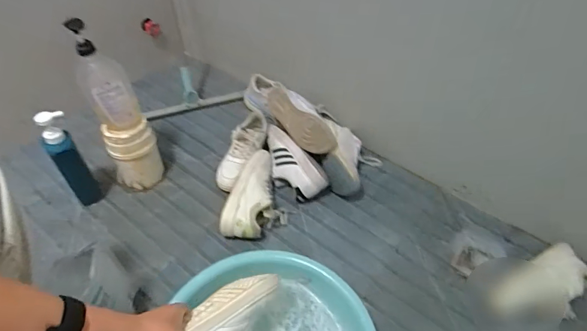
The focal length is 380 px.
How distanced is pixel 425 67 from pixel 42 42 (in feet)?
3.631

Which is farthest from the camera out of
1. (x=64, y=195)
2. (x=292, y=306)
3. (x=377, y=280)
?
(x=64, y=195)

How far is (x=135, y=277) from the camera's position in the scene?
82.7 centimetres

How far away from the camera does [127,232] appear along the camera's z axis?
35.26 inches

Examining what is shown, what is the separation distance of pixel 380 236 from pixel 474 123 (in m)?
0.605

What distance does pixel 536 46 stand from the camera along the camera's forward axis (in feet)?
3.460

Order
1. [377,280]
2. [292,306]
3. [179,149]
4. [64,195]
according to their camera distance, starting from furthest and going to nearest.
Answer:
[179,149]
[64,195]
[377,280]
[292,306]

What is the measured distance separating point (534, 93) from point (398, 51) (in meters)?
0.428

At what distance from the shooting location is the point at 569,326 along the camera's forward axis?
30.15 inches

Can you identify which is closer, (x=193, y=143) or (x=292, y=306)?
(x=292, y=306)

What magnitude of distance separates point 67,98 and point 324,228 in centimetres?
86.1

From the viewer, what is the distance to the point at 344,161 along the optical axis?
95.4cm

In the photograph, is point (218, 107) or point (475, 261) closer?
point (475, 261)

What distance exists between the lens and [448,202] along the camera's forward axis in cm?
97.0

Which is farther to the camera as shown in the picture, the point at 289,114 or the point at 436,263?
the point at 289,114

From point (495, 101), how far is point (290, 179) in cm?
72.6

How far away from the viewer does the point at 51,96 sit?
111.9 cm

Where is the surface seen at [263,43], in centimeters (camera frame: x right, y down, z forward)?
(-9.7, -38.9, 119.8)

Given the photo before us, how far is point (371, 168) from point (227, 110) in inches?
19.00

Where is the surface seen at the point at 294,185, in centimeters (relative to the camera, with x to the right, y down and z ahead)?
(0.4, 5.0, 94.1)

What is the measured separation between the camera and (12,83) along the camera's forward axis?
3.525ft

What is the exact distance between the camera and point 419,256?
34.39 inches

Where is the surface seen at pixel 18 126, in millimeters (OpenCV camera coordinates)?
(-828, -118, 1131)
